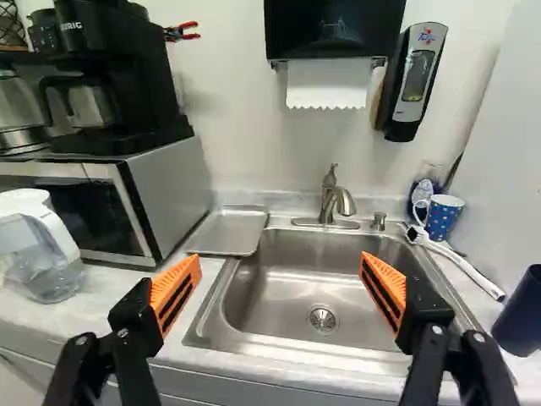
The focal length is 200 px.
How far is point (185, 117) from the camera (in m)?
0.669
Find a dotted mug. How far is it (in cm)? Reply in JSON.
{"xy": [445, 207], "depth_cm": 60.8}
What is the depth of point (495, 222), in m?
0.504
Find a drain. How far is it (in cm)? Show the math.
Location: (322, 319)
Endpoints: (316, 329), (330, 311)
Size in the image = sqrt((330 - 316)^2 + (329 - 311)^2) = 23 px
Real size: about 7.6 cm
Distance = focal length * real size / size in the image = 200 * 7.6 / 23 = 66.1 cm
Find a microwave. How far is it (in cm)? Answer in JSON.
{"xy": [127, 209], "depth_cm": 46.9}
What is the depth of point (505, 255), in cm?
46.8
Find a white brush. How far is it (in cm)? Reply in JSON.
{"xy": [416, 234], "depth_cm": 64.3}
